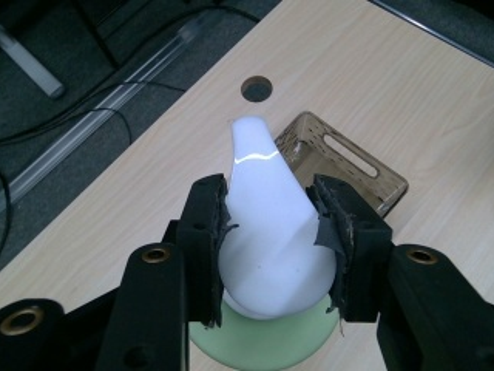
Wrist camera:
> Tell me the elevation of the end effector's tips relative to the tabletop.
The tool tip's height over the tabletop is 33.9 centimetres.
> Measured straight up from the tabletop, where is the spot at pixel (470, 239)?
Measured up from the tabletop, the spot at pixel (470, 239) is at 0.0 centimetres.
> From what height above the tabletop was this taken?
The camera is 44.9 centimetres above the tabletop.
